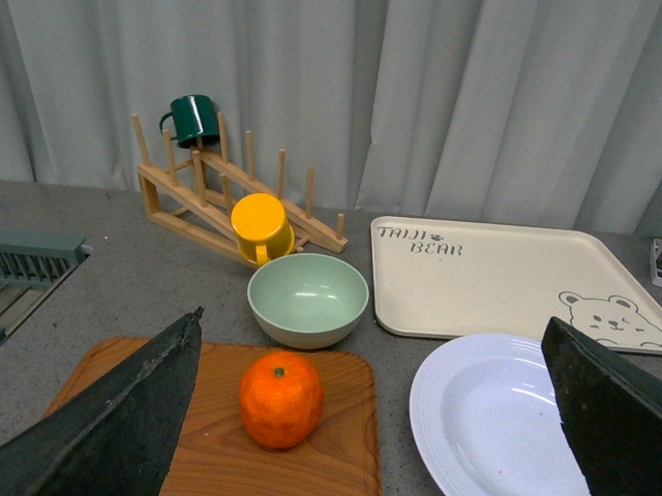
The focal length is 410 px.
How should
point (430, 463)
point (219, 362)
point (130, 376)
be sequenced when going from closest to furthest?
point (130, 376) → point (430, 463) → point (219, 362)

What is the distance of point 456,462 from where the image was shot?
338 millimetres

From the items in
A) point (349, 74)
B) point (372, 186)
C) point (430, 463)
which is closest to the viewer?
point (430, 463)

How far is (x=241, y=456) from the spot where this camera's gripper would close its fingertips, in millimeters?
303

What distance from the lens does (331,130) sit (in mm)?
674

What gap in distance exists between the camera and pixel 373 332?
0.496 meters

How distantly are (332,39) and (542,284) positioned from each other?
0.471 metres

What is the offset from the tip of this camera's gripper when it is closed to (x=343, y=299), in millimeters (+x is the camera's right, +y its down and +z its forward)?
(6, 36, 403)

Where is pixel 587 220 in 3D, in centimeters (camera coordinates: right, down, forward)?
(47.4, -6.3, 75.7)

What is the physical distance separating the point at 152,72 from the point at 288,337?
1.659 ft

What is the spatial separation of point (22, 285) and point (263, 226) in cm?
41.3

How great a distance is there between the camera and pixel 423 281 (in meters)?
0.587

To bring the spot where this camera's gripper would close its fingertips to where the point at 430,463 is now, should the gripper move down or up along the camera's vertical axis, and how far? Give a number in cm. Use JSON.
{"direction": "down", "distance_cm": 15.0}

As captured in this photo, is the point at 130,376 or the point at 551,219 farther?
the point at 551,219

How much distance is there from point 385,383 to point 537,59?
51.5cm

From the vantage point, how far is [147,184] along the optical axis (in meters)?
0.645

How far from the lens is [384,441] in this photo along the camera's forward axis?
38.3cm

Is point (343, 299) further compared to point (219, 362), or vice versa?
point (343, 299)

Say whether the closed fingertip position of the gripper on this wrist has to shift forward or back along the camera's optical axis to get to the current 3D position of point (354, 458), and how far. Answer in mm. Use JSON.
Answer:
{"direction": "forward", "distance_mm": 251}

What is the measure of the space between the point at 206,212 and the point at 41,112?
37.8 centimetres

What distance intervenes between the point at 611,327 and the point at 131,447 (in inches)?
24.11

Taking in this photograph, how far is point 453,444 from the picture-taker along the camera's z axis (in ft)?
1.182

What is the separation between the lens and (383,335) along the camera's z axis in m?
0.494

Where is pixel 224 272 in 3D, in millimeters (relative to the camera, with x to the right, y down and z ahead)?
(-148, 25, 581)

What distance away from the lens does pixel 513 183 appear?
2.307ft

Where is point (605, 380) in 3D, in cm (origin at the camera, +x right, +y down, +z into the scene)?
(5.2, 2.4, 7.7)

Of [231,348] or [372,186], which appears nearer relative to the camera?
[231,348]
